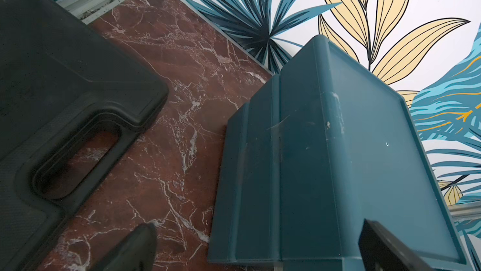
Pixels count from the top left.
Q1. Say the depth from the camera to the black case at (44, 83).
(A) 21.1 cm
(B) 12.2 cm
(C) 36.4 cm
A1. A

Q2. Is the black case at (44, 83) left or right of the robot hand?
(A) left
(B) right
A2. A

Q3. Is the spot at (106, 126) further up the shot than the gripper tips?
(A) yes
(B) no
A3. A

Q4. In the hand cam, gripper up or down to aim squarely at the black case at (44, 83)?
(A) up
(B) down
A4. A

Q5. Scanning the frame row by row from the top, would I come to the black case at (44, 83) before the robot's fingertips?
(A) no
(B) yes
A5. B

